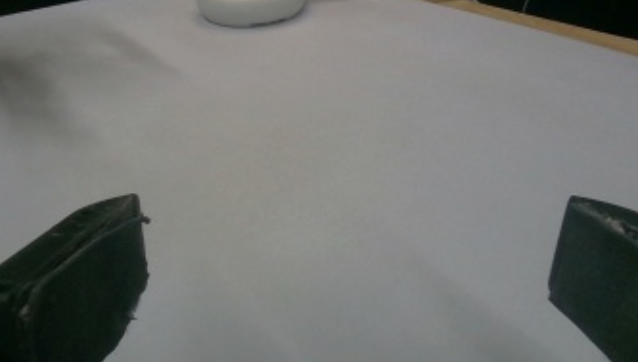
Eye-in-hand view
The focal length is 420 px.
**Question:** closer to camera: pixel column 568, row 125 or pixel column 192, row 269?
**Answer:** Pixel column 192, row 269

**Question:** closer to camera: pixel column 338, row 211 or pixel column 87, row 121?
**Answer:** Pixel column 338, row 211

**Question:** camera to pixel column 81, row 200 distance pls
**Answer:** 230 mm

